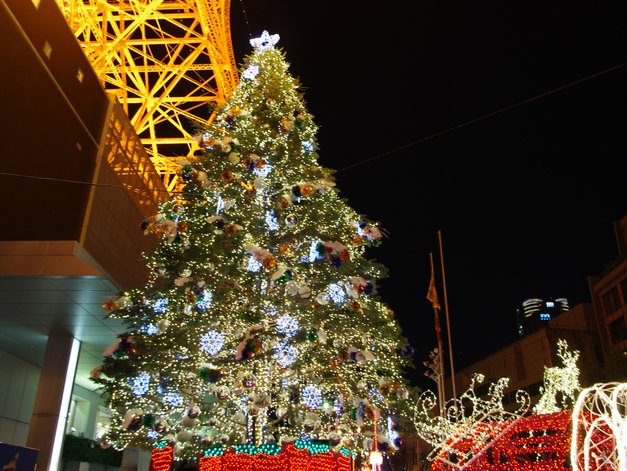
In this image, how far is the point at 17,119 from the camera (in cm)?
1271

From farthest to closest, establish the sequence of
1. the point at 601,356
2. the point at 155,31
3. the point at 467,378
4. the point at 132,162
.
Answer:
the point at 467,378, the point at 601,356, the point at 155,31, the point at 132,162

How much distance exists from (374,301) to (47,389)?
10129mm

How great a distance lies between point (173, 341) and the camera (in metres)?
9.84

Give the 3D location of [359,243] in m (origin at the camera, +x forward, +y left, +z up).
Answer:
(10.96, -1.01, -0.18)

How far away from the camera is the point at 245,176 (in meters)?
11.4

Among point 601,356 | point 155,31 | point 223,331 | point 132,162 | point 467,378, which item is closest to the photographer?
point 223,331

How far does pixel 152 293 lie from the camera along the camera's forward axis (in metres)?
10.3

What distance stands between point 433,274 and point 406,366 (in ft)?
41.3

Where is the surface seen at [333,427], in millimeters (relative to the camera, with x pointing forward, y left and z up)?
(10220, -410, -3913)

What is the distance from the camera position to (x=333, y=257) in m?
10.1

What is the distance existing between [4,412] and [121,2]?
15163 mm

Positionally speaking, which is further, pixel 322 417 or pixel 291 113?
pixel 291 113

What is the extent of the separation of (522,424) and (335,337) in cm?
371

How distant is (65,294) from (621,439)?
11891 millimetres

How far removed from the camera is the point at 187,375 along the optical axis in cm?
977

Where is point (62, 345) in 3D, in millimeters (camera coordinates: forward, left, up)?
(15367, 7607, -3320)

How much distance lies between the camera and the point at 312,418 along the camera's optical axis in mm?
9370

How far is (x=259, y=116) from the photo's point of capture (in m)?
12.4

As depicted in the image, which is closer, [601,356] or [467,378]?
[601,356]

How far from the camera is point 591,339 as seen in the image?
44027 millimetres

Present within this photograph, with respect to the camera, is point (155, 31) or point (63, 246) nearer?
point (63, 246)

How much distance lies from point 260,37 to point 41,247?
8.02 m
